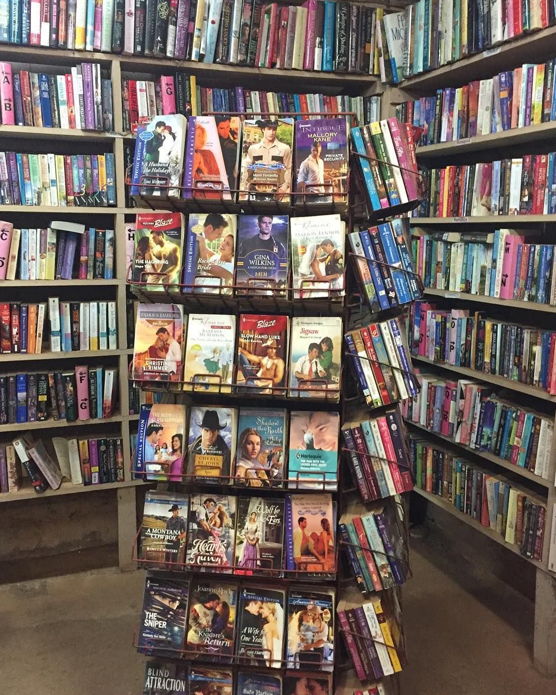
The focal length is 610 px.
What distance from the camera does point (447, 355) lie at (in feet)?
8.91

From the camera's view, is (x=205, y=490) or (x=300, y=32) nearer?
(x=205, y=490)

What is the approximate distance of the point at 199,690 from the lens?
65.0 inches

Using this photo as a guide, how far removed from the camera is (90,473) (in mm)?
2767

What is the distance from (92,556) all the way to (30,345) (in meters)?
1.12

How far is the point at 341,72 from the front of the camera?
2.83m

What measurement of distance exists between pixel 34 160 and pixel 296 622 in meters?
2.07

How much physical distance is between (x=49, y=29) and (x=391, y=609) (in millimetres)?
2477

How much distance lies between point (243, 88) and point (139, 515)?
2171mm

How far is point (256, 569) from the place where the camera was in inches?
62.6

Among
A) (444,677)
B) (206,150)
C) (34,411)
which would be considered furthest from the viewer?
(34,411)

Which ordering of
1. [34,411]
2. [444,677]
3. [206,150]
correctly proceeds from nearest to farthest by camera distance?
[206,150] < [444,677] < [34,411]

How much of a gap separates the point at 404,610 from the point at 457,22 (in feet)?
8.04

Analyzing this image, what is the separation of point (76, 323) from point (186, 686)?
1589mm

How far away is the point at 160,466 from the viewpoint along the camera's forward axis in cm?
161

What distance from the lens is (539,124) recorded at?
84.8 inches

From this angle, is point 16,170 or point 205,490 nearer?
point 205,490

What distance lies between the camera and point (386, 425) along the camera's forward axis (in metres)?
1.68

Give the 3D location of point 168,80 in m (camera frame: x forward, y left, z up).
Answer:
(2.64, 0.47, 1.15)

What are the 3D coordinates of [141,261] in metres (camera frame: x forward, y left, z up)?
(1.62, 0.36, 0.23)

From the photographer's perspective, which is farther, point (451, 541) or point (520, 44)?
point (451, 541)

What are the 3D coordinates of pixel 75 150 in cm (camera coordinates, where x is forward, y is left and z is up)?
(281, 93, 90)

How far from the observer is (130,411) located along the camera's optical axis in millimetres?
2779
